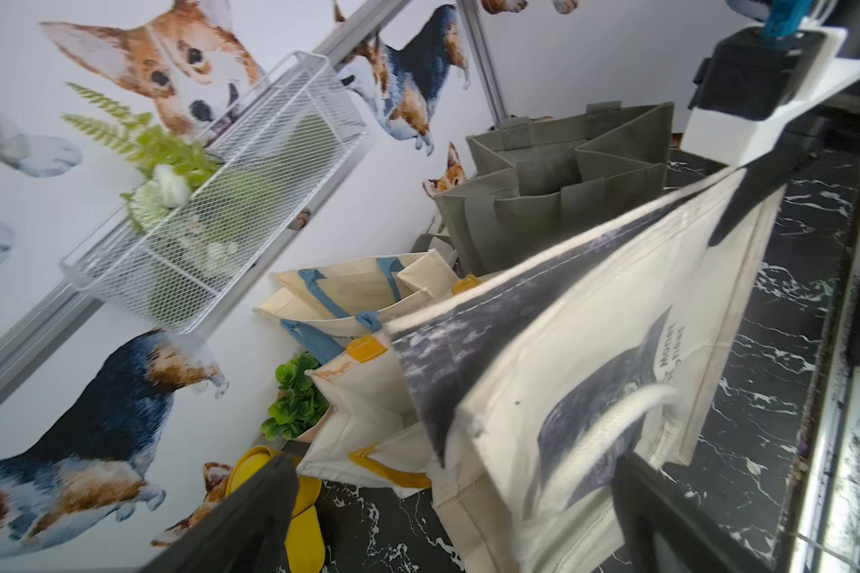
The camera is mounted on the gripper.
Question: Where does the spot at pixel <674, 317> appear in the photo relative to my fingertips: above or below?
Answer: Above

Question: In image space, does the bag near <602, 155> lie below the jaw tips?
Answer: No

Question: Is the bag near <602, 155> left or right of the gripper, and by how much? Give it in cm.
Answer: Right by 15.5 cm

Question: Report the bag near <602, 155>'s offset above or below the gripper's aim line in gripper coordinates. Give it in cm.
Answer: Up by 4.6 cm

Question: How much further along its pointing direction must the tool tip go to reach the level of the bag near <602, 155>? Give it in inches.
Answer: 12.1 in

